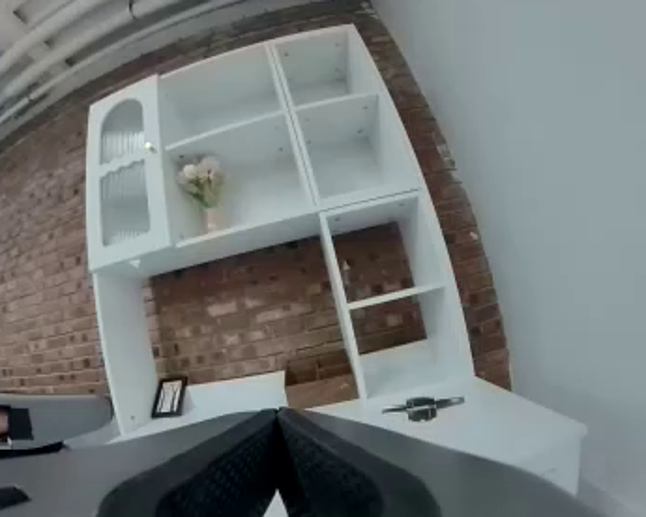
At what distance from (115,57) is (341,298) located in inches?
73.62

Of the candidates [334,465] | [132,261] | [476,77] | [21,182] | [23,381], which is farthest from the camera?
[21,182]

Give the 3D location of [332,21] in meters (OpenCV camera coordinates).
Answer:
(0.087, -1.217, 1.234)

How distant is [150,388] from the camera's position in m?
0.813

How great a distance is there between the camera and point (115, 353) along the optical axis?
2.274 feet

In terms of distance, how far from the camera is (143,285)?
1.006m

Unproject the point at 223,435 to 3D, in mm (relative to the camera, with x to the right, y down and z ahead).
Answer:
(-29, 55, 75)

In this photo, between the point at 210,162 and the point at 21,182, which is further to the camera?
the point at 21,182

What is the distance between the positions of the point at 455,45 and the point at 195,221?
42.70 inches

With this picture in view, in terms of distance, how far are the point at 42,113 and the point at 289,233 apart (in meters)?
1.958

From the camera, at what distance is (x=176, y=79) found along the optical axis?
835 millimetres

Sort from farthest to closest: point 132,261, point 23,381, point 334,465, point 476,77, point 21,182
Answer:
1. point 21,182
2. point 23,381
3. point 476,77
4. point 132,261
5. point 334,465

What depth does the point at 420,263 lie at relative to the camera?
0.843 m

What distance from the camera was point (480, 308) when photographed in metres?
1.004

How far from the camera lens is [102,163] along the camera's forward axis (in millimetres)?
748

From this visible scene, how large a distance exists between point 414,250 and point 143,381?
991 mm

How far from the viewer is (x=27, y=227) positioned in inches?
41.93

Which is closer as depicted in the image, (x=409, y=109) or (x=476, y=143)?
(x=476, y=143)

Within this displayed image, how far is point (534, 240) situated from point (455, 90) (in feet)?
1.939

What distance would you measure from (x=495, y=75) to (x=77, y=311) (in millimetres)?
1842

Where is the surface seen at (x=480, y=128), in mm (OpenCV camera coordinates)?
(543, -440, 884)

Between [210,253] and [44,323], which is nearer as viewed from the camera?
[210,253]

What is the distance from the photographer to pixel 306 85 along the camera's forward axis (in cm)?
105.2
